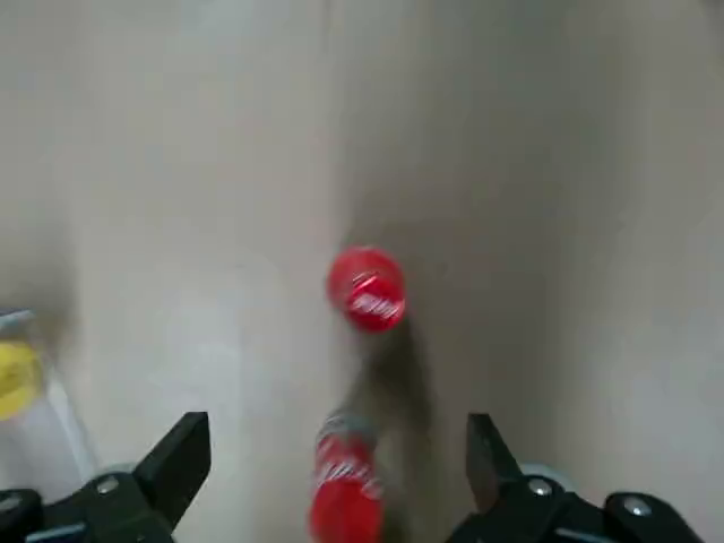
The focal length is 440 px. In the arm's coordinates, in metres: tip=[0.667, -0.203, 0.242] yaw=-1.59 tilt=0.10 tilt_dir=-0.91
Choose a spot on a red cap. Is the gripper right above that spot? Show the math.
Red cap: pixel (367, 290)
Where the gripper would land: (339, 315)
Gap right in the picture ≈ 0.013 m
Gap up in the picture ≈ 0.041 m
Picture right, in the arm's axes = (cos(yaw), sin(yaw)) = (cos(-1.59), sin(-1.59)) = (-0.019, -1.000)
Picture up, in the arm's axes = (-sin(yaw), cos(yaw)) = (1.000, -0.019)
Move = gap right · picture right + gap up · picture up = 0.013 · (-0.019, -1.000) + 0.041 · (1.000, -0.019) = (0.041, -0.014) m
Target = tip + move = (0.667, -0.203) + (0.041, -0.014) = (0.708, -0.217) m
Distance to move = √(0.041² + (-0.014)²) = 0.043 m
Lined up (within 0.02 m)? 0.043 ≥ 0.02, so no
